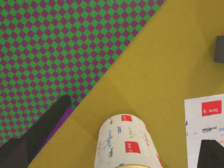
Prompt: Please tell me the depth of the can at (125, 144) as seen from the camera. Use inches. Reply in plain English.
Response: Looking through the camera, the can at (125, 144) is about 6.3 in away.

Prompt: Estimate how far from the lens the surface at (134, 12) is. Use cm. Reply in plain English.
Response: The camera is separated from the surface at (134, 12) by 99.8 cm.

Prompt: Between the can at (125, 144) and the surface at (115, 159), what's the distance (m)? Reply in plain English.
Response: A straight line from the can at (125, 144) to the surface at (115, 159) would be 0.021 m long.

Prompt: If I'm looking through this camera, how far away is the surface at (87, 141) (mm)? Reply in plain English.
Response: The surface at (87, 141) appears at a camera distance of 248 mm.

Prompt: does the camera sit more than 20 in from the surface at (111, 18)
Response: Yes

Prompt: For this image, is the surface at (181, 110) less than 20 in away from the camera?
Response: Yes

